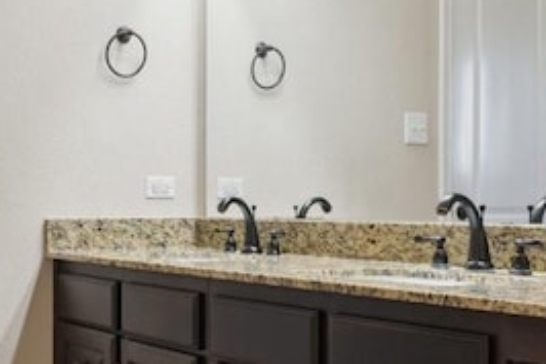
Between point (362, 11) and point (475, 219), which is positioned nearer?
point (475, 219)

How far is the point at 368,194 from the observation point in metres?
2.61

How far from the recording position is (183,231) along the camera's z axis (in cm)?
307

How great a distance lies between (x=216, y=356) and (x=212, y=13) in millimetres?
1380

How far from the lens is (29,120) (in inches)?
108

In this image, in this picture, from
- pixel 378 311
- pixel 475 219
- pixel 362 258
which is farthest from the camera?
pixel 362 258

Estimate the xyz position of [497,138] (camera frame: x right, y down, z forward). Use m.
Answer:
(0.52, -0.10, 2.30)

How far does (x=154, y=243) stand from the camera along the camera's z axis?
9.80ft

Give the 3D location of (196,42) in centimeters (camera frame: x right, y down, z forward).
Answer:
(-26, -47, 315)

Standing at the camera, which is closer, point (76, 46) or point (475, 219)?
point (475, 219)

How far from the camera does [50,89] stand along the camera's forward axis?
2.79m

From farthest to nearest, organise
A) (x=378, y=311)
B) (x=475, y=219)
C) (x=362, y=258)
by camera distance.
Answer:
(x=362, y=258) > (x=475, y=219) > (x=378, y=311)

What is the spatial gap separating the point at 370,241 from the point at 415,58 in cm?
50

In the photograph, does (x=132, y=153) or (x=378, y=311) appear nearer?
(x=378, y=311)

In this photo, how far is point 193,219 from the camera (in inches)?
122

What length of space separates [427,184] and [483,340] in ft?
3.09

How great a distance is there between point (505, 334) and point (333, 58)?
140 cm

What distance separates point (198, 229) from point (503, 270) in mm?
1196

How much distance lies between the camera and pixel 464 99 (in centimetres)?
239

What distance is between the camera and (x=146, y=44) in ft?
9.92

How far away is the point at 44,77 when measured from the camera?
2.78m

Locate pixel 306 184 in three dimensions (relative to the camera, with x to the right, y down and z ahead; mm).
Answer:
(96, 7, 2820)

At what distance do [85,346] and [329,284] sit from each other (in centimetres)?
106
